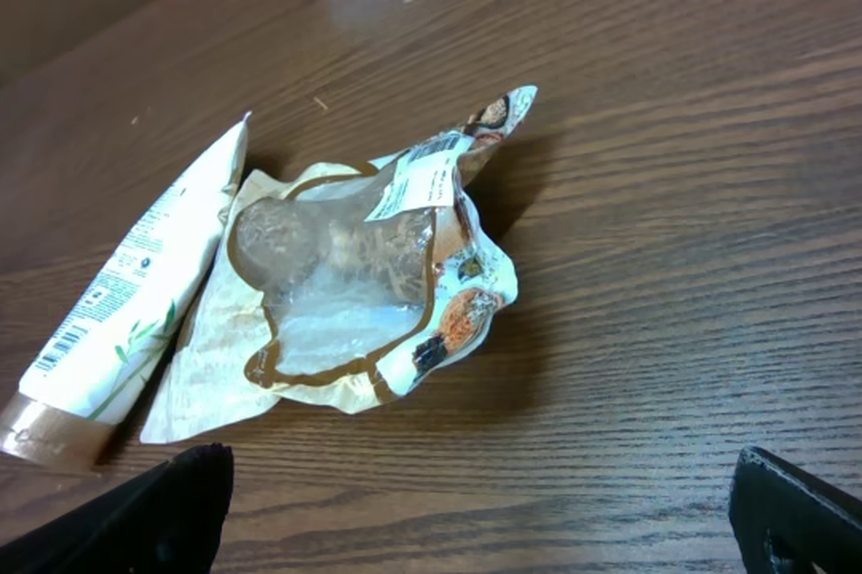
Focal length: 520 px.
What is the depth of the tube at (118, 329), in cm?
26.3
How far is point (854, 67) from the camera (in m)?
0.191
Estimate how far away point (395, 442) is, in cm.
20.5
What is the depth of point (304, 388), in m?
0.186
